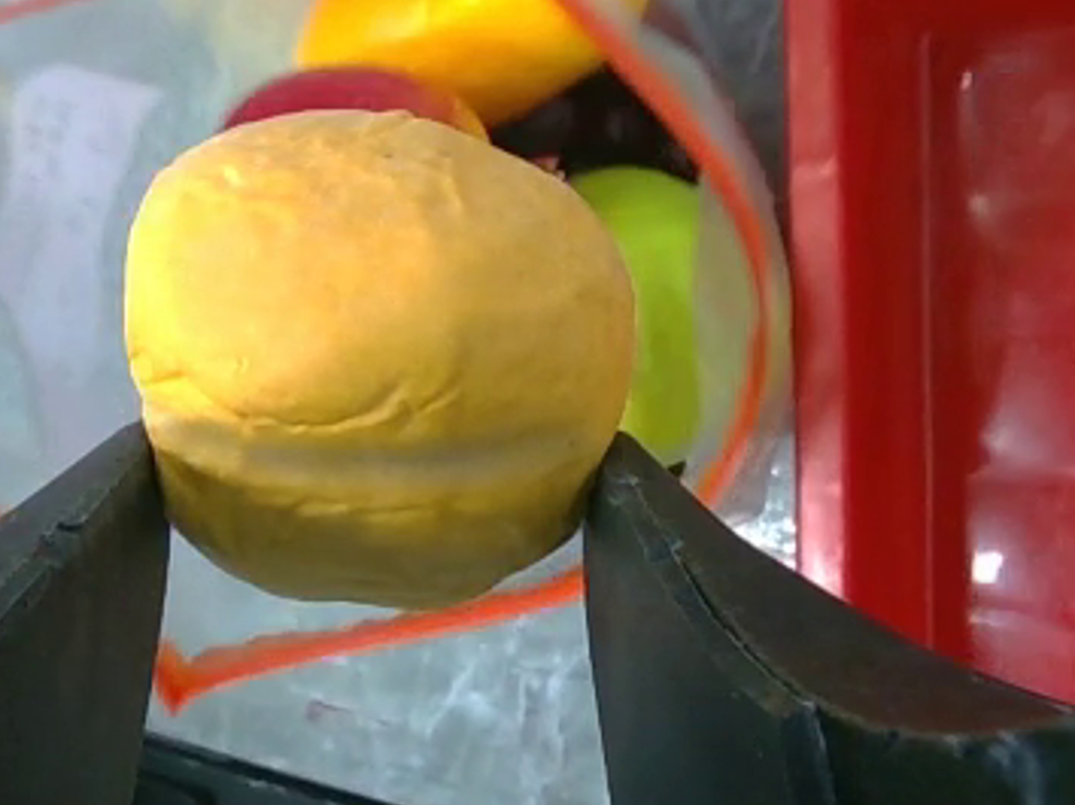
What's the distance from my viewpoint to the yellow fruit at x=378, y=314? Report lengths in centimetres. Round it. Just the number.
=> 12
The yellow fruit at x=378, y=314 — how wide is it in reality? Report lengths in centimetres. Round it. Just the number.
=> 5
